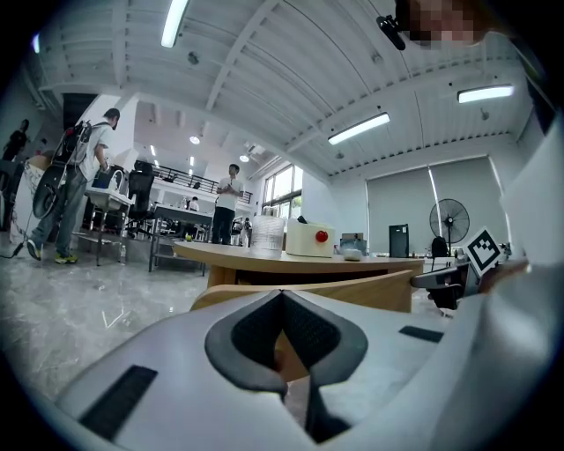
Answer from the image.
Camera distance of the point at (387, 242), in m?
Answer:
2.85 m
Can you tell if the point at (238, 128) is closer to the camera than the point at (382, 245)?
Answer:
yes
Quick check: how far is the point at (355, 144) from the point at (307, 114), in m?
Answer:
1.40 m
